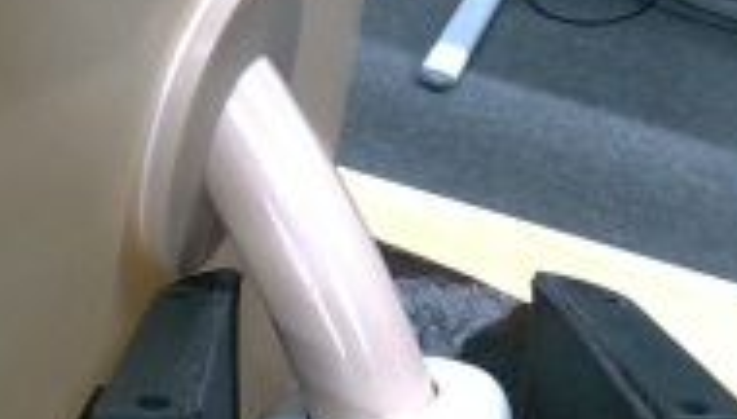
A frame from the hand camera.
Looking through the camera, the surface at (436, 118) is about 4.9 ft away.
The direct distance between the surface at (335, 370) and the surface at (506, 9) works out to 5.8 ft.
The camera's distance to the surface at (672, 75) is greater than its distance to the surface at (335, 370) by 5.2 ft.
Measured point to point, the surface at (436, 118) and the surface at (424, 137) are 0.2 ft apart.
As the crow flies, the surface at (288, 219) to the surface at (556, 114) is 4.9 ft.
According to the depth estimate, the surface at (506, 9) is 5.8 ft from the camera.
